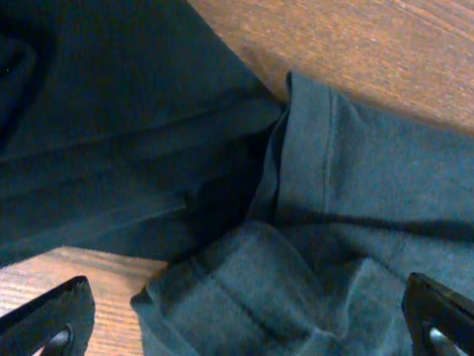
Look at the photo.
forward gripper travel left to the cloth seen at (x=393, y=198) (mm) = 65
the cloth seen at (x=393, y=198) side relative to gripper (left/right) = right
